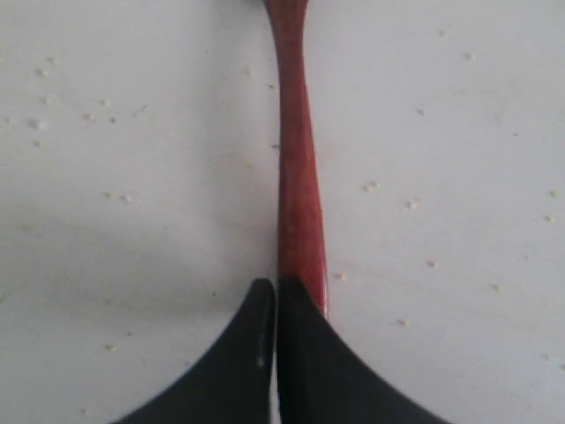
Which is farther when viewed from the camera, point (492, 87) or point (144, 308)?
point (492, 87)

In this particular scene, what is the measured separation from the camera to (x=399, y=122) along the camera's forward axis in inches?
6.11

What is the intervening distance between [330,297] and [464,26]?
11.2 cm

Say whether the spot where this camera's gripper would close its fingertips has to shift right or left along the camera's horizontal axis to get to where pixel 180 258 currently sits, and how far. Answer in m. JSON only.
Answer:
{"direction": "left", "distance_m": 0.031}

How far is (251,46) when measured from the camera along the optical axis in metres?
0.153

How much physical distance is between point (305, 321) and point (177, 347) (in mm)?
59

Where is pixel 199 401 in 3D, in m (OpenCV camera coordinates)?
(-0.012, 0.030, 0.064)

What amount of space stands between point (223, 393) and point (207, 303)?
72mm

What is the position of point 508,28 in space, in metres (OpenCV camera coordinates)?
(0.086, -0.063, 0.167)

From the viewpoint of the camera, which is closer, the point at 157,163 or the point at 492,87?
the point at 157,163

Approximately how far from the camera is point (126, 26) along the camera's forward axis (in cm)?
14.8

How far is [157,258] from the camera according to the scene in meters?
0.137

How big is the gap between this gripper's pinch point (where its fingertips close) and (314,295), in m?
0.021

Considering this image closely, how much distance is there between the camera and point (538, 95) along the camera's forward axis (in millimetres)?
164

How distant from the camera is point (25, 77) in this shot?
0.141 m

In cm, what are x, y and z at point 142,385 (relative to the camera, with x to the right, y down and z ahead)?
(-4.1, 5.7, 13.1)

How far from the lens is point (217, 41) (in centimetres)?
15.1

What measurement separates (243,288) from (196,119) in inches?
2.27

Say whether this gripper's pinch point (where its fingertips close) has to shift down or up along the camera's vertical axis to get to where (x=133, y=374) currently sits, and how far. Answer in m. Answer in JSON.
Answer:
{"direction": "down", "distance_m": 0.022}

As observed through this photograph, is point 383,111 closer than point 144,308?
No

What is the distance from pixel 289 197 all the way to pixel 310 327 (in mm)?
58

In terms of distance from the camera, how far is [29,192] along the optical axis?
13.6 cm

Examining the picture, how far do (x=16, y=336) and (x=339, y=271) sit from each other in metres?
0.099

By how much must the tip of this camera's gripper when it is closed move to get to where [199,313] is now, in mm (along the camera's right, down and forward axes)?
(-25, 5, 16)

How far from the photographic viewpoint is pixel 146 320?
0.440 ft
